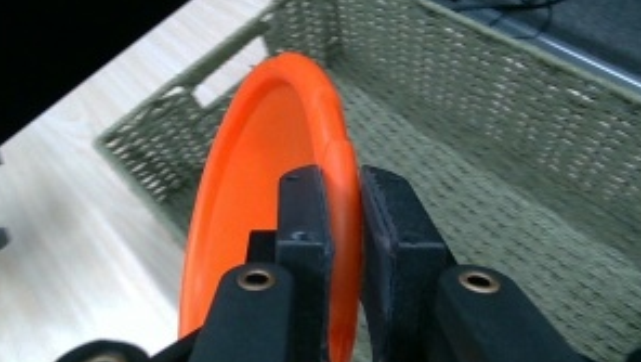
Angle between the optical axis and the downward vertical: 31 degrees
